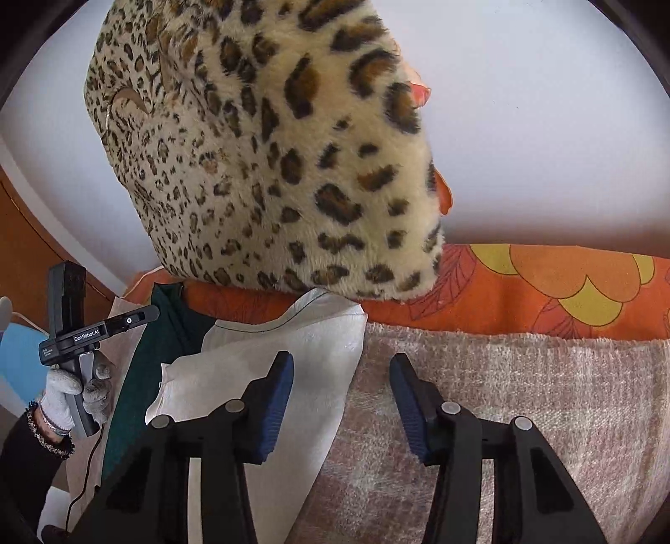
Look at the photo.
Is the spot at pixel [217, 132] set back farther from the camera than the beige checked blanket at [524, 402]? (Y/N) Y.
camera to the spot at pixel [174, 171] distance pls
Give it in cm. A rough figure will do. About 18 centimetres.
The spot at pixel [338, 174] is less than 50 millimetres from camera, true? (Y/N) N.
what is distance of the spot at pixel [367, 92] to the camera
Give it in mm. About 82 millimetres.
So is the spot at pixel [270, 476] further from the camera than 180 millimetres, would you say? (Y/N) N.
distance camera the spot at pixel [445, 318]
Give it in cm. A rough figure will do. 13 centimetres, roughly.
